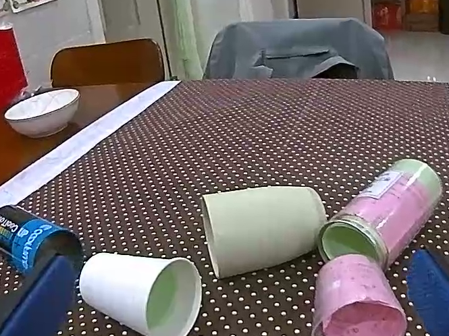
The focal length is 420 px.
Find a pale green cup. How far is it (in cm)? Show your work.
Pixel: (262, 229)
Opposite edges: (259, 187), (273, 266)
Apparent size = √((273 - 259)² + (266 - 187)²) = 80 px
Physical size ≈ 7.3 cm
Distance = focal length · physical size / apparent size = 420 · 7.3 / 80 = 38.3 cm
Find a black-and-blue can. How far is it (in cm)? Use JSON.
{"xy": [33, 242], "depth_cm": 35.6}
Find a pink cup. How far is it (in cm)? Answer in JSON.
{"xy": [357, 311], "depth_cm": 26.7}
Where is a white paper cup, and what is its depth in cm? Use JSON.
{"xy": [141, 296], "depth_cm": 28.2}
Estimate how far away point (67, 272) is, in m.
0.10
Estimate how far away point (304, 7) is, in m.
3.94
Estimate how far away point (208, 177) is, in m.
0.56
